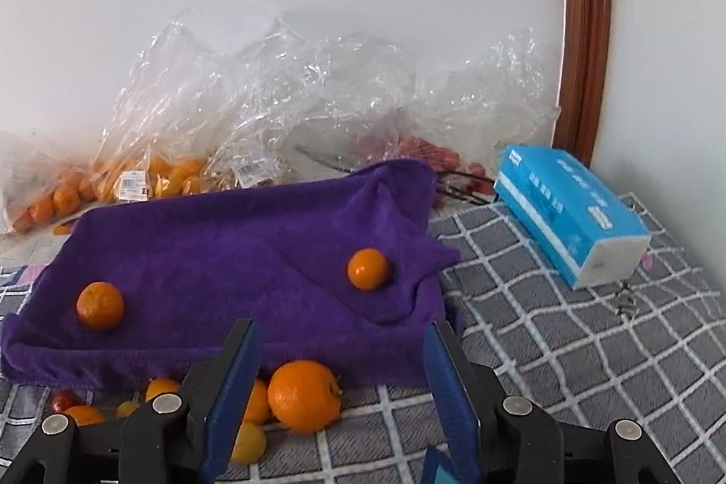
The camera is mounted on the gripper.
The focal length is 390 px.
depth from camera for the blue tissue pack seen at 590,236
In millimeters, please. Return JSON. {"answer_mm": 261}
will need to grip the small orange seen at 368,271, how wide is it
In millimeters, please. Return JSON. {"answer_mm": 33}
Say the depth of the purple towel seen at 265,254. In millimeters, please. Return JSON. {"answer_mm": 349}
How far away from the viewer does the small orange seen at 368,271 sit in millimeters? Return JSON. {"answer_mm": 297}
